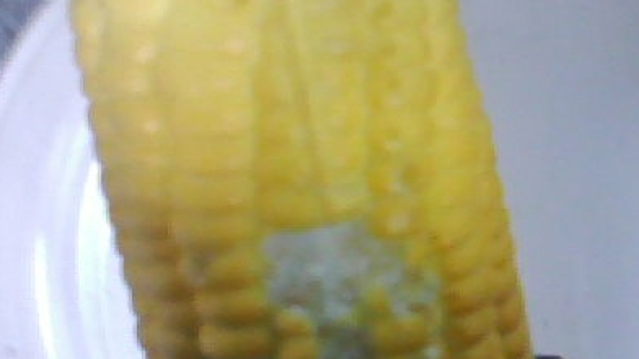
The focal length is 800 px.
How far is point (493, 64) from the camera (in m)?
0.145
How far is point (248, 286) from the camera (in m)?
0.086
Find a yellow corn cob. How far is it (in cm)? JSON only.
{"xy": [289, 121], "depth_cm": 8.1}
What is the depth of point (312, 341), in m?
0.088
